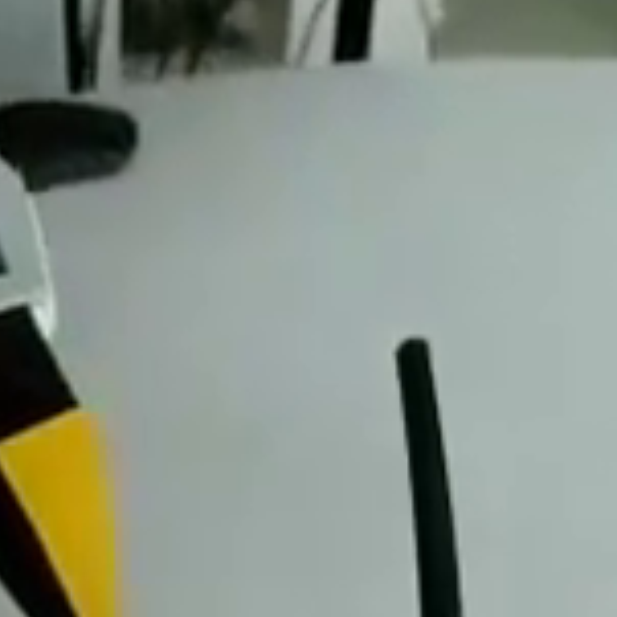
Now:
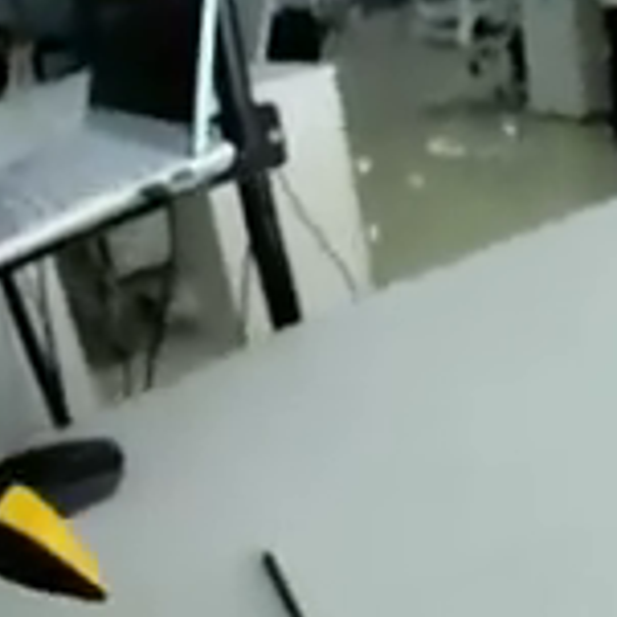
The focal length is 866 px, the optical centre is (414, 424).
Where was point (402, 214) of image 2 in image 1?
[478, 7]
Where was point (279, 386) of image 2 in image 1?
[331, 118]
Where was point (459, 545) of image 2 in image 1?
[482, 355]
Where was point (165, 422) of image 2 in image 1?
[195, 117]
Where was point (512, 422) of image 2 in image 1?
[571, 244]
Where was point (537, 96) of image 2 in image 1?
out of view
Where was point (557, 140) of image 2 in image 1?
out of view
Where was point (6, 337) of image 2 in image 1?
out of view
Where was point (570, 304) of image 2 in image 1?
out of view
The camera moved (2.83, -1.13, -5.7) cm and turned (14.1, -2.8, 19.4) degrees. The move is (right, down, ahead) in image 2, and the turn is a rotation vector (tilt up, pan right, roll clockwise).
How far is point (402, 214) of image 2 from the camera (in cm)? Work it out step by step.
Same point in image 1: (478, 7)
Lens distortion: too large to triangulate
Estimated depth ≈ 329.0 cm
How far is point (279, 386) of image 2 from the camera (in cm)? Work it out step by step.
Same point in image 1: (331, 118)
Lens distortion: too large to triangulate
Estimated depth ≈ 59.7 cm
